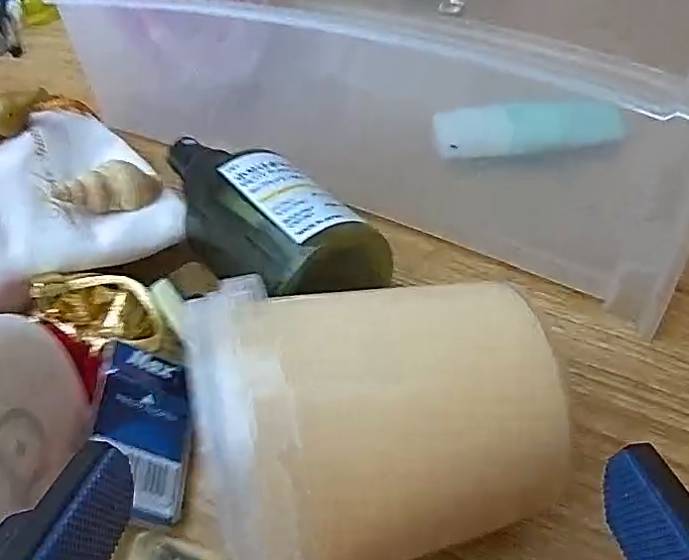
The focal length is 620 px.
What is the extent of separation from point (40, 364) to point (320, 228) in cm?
7.6

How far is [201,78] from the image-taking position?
209mm

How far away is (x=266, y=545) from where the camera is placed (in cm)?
9.1

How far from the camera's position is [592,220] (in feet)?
0.51

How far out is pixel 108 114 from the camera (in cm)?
27.1

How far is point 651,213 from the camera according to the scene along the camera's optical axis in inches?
5.51

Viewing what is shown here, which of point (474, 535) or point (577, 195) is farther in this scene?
point (577, 195)

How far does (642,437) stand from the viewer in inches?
5.83

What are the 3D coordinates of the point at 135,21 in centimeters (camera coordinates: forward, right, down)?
(20.3, -7.6, -9.3)

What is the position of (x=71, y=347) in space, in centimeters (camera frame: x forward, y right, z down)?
(16.3, -7.7, 1.9)

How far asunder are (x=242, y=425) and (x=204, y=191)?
4.12 inches

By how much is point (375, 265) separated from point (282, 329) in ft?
0.23

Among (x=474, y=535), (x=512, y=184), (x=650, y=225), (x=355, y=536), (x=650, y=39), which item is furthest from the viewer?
(x=650, y=39)

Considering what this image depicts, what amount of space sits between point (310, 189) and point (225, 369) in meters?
0.08

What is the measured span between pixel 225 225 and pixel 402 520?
10.0cm

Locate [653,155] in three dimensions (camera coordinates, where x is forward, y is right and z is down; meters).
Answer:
(0.127, 0.070, -0.028)

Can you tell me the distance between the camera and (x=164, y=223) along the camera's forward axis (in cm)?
19.1

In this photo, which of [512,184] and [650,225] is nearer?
[650,225]

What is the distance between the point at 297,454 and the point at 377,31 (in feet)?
0.36

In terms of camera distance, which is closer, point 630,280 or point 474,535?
point 474,535

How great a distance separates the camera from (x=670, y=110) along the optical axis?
0.12 m

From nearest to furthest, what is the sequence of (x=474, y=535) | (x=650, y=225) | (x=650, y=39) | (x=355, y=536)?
(x=355, y=536)
(x=474, y=535)
(x=650, y=225)
(x=650, y=39)

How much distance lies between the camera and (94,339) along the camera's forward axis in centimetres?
16.9
